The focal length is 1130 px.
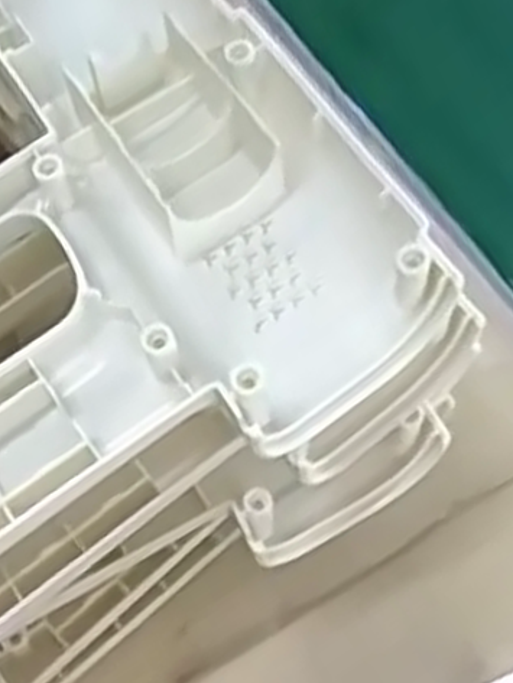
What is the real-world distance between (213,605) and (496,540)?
102 mm

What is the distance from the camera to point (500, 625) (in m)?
0.396

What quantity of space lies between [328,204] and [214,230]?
0.103 feet

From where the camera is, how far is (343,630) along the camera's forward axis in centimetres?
38.7

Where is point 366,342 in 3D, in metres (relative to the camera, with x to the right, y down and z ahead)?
(0.027, 0.000, 0.285)

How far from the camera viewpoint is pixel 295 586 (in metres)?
0.389

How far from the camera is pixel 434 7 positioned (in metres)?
0.727

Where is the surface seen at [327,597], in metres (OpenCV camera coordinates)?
(0.023, 0.087, 0.390)

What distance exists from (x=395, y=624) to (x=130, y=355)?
0.545 ft

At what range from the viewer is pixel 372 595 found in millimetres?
393

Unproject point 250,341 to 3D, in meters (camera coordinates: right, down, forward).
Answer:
(-0.002, 0.000, 0.292)

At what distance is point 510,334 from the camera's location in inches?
17.13

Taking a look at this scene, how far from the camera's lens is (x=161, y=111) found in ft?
1.053

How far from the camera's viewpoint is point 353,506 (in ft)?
1.082

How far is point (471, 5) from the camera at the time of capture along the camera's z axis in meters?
0.727
